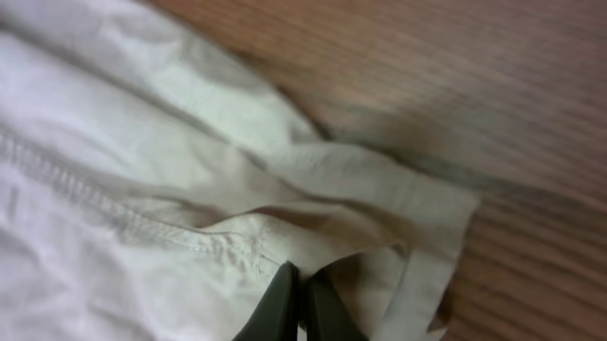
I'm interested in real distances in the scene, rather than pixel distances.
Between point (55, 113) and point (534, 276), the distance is 286 mm.
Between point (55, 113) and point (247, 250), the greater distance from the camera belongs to point (55, 113).
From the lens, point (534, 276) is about 129 mm away.
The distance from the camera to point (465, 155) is 136 mm.
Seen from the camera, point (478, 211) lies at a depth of 135 mm.
